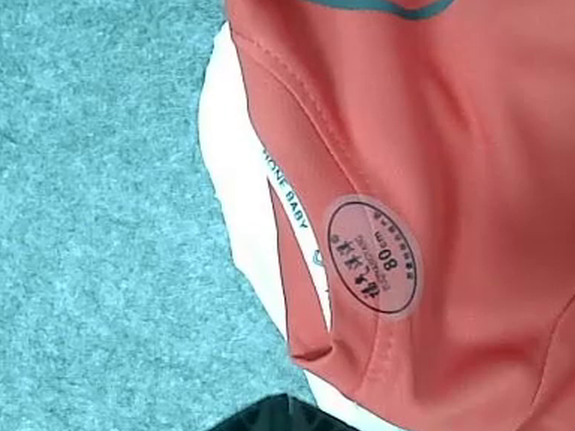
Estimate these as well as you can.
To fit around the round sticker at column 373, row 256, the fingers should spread 2.2 cm.
